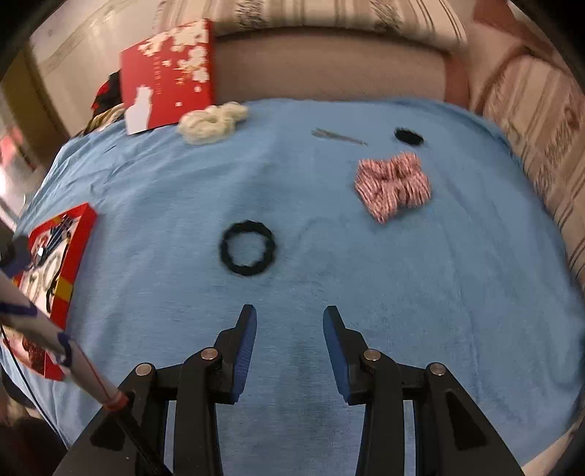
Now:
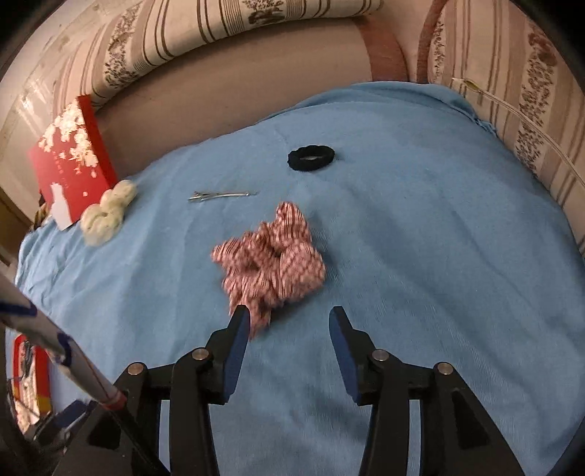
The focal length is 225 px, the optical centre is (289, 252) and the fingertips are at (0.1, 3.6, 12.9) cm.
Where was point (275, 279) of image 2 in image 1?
[407, 186]
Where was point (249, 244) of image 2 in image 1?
[386, 164]
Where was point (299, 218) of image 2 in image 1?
[418, 162]
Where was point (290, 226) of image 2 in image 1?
[413, 164]
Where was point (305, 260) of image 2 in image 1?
[423, 182]
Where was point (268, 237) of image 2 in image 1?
[398, 165]
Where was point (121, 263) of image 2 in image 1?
[237, 159]
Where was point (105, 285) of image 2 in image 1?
[210, 174]
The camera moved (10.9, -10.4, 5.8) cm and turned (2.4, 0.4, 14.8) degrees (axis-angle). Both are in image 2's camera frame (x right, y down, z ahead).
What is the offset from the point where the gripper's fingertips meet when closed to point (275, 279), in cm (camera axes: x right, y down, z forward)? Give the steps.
Same point in image 1: (407, 186)
Lens distortion: too large to triangulate
Depth ~ 14.5 cm
Right of the camera = (x - centre x) * depth / focal length = (275 - 289) * 14.5 / 225 = -0.9 cm
Down from the camera = (y - centre y) * depth / focal length = (279 - 252) * 14.5 / 225 = 1.7 cm
From the fingertips = (right, down, depth) - fingertips = (-0.9, 1.7, 14.5) - (0.1, 3.6, 12.9) = (-1.0, -1.9, 1.6) cm
Between the fingers? no
